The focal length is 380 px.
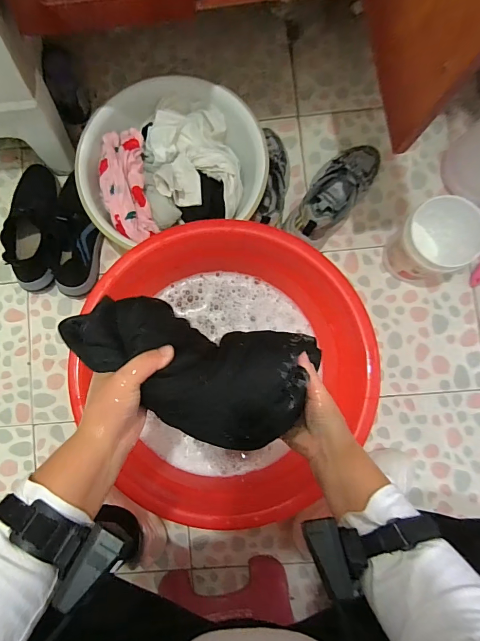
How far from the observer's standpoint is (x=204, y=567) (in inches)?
25.84

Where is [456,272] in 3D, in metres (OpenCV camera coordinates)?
(0.402, -0.082, 0.817)

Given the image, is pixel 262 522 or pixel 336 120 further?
pixel 336 120

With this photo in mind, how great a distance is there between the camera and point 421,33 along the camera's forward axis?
0.459m

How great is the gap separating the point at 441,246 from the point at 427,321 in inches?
5.59

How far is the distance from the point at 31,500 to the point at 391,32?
2.059ft

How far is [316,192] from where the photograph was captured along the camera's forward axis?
2.462 ft

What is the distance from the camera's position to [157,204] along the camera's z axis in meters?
0.689

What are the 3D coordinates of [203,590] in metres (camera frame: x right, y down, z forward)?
(-0.071, 0.502, 0.642)

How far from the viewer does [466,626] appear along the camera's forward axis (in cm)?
29.9

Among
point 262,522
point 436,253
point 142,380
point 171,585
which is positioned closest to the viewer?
point 142,380

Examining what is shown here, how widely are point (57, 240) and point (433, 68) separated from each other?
0.587 metres

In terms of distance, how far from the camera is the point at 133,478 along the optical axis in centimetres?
54.4

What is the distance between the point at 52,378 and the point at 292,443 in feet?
1.656

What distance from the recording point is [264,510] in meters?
0.544

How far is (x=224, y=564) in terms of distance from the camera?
0.663 m

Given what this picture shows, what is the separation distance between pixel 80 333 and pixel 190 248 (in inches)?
12.50

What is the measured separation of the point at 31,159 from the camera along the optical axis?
0.761 m

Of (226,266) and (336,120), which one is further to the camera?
(336,120)

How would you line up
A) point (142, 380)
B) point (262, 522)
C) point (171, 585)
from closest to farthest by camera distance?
point (142, 380) → point (262, 522) → point (171, 585)

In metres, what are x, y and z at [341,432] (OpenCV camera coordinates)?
(0.106, 0.128, 0.429)

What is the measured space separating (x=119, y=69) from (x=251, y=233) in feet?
1.694

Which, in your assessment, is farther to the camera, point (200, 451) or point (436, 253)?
point (436, 253)
